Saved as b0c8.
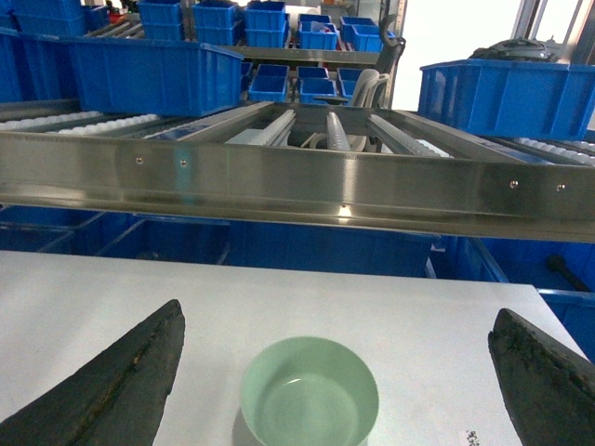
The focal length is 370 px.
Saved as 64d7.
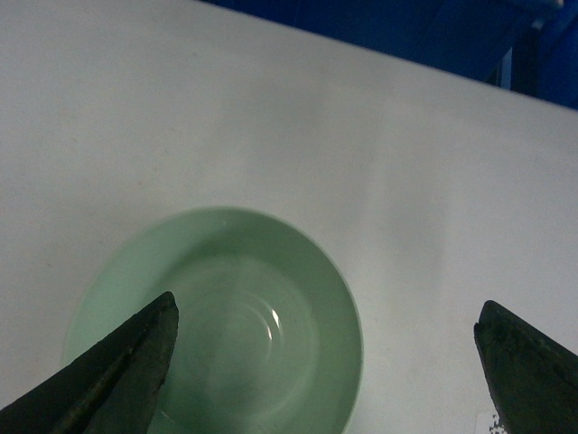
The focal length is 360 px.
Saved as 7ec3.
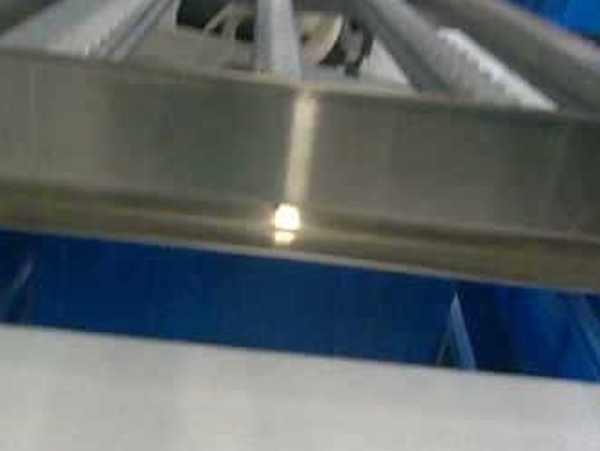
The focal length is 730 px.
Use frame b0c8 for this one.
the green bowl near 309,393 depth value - 37.1cm
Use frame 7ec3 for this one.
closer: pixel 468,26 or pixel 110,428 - pixel 110,428
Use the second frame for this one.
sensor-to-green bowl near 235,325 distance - 18.9cm
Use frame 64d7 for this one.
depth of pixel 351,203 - 21.9cm
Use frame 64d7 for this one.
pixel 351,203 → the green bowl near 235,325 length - 9.7cm
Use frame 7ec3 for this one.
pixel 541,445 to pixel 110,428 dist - 25.9cm
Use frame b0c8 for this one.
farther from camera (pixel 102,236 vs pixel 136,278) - pixel 102,236
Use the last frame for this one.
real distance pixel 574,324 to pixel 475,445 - 34.9cm
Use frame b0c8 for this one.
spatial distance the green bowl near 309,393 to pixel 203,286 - 21.4cm
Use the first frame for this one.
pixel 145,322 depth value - 8.7cm
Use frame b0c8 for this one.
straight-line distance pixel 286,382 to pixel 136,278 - 27.3cm
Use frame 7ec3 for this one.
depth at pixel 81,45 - 52.5cm
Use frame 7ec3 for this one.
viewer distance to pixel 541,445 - 44.8cm
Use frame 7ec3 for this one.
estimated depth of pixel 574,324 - 74.5cm
